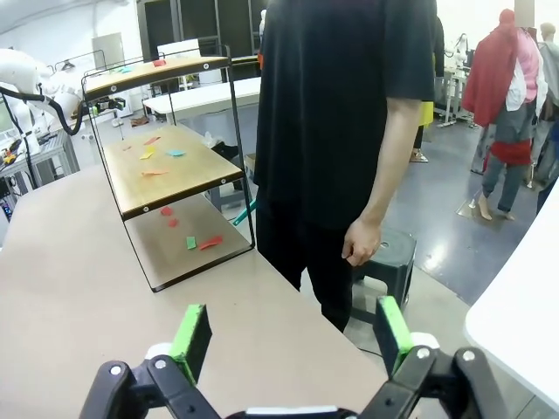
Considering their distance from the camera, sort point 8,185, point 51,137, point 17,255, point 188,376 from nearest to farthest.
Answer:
1. point 188,376
2. point 17,255
3. point 8,185
4. point 51,137

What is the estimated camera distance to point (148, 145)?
663 mm

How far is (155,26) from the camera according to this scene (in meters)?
5.533

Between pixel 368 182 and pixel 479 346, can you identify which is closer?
pixel 479 346

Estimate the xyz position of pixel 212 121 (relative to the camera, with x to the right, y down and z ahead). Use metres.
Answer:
(-0.789, -1.132, 3.507)

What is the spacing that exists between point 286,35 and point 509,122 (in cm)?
185.4

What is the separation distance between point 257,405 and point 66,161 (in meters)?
2.410

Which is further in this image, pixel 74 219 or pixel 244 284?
pixel 74 219

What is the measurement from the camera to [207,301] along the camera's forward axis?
487 mm

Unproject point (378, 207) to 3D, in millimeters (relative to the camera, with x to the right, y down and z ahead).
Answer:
(212, -24, 655)

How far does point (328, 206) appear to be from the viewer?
696mm

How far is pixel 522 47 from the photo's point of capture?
1.342 metres

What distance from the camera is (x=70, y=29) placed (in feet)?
13.531

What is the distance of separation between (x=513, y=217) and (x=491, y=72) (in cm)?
116.2

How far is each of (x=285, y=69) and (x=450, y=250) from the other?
1.676 meters

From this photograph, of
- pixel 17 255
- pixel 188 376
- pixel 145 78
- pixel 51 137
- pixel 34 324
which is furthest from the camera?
pixel 51 137

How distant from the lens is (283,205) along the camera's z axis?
802 millimetres

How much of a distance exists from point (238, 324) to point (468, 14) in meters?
5.357

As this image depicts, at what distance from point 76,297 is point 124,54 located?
647.0 centimetres

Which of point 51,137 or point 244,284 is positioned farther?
point 51,137

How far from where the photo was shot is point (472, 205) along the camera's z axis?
2154mm

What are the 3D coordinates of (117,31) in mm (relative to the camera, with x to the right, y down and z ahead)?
(-3230, -3709, 4876)

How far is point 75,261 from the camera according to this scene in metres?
0.583
